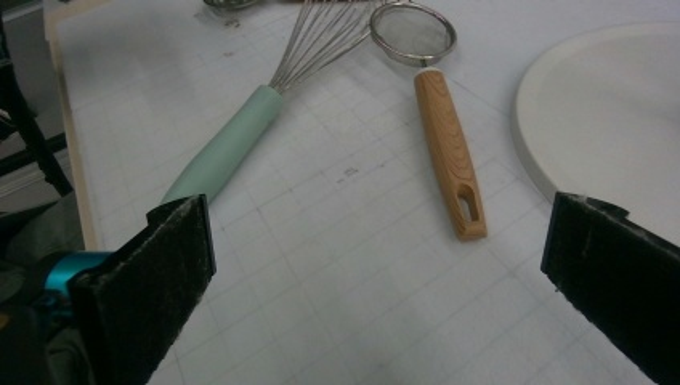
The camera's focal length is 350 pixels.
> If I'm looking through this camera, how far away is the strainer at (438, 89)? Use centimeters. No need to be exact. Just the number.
23
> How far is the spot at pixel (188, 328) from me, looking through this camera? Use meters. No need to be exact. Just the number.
0.18
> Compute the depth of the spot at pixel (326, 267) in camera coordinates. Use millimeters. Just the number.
194
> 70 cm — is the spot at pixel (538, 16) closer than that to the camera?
yep
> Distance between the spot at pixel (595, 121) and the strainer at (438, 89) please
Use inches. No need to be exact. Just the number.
4
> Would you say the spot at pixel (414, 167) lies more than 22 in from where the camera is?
nope
